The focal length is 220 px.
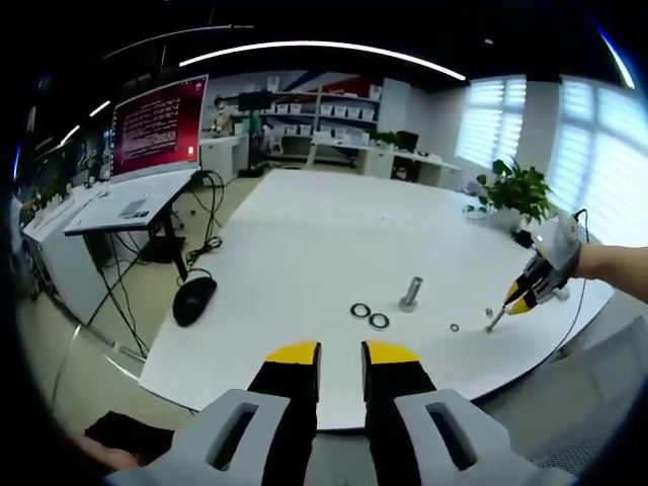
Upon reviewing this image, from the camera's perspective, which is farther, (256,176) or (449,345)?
(256,176)

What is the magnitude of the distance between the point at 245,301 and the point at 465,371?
1.303ft

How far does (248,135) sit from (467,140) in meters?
4.076

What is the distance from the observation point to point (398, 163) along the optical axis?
11.430ft

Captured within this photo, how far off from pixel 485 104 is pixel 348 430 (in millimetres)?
4290

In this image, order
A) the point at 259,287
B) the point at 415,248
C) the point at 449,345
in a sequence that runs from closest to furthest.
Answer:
the point at 449,345 < the point at 259,287 < the point at 415,248

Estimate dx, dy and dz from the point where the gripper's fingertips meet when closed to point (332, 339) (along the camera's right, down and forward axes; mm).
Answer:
(-4, 93, 184)

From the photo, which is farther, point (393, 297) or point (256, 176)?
point (256, 176)

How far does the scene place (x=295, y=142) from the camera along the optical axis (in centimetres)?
466.0

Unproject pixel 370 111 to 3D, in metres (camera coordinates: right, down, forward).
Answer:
(0.780, -3.188, 4.323)

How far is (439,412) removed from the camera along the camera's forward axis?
50 mm

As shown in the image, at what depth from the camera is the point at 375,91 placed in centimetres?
405.3

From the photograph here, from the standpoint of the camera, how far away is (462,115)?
310.2 cm

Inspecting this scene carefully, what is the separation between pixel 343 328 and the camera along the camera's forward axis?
1.082 feet

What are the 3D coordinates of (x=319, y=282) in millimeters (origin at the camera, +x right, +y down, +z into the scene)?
(-35, 72, 416)

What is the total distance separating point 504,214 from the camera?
797 mm

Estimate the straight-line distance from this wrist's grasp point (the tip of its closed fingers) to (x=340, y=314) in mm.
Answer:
241

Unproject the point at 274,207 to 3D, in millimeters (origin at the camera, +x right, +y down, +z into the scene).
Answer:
(-211, -134, 700)

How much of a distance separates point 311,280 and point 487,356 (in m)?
0.374

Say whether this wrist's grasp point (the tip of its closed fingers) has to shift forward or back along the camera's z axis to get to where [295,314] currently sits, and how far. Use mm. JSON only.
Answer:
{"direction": "forward", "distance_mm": 218}

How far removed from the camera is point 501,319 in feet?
1.152

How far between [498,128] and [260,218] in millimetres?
3606

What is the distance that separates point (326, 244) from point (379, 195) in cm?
49.7

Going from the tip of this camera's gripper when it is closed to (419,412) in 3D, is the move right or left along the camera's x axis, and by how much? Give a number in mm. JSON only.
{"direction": "right", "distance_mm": 29}

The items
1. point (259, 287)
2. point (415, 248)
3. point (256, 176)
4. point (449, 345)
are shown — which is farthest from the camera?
point (256, 176)

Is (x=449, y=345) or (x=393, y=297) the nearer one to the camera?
(x=449, y=345)

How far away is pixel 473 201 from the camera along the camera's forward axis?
115.1 cm
